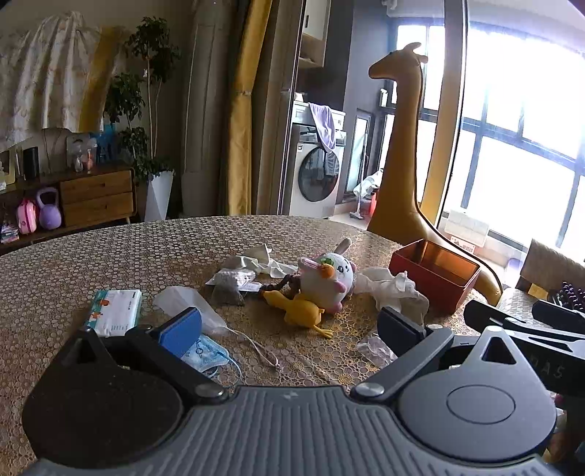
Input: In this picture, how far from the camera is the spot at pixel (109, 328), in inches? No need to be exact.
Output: 12 inches.
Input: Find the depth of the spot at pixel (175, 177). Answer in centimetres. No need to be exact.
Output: 183 centimetres.
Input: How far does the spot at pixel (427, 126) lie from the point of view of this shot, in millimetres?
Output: 2307 millimetres.
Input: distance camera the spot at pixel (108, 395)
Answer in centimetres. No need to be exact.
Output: 5 centimetres.
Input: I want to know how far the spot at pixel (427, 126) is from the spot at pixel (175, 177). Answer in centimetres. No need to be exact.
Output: 235 centimetres.
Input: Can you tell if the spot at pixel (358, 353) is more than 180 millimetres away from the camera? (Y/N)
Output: Y.
